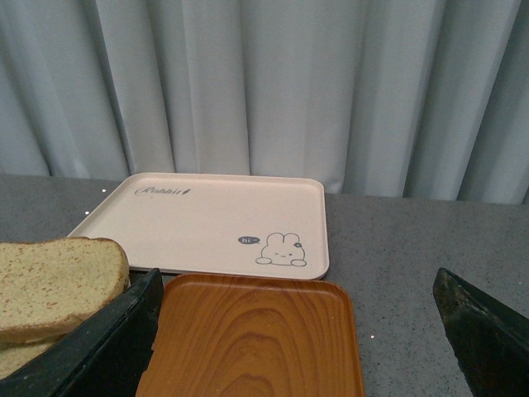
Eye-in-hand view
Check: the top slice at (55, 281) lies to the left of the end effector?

Yes

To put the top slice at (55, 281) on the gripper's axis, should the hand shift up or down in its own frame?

Down

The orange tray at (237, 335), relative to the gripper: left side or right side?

Left

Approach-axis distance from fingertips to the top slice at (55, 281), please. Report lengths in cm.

16.6 cm

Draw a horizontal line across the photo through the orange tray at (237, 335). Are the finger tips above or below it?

Above

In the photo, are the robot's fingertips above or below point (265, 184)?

Below

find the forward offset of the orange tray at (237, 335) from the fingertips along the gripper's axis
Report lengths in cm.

15.6 cm

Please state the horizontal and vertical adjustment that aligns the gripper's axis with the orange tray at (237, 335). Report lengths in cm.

Left: 3.8 cm and down: 22.9 cm

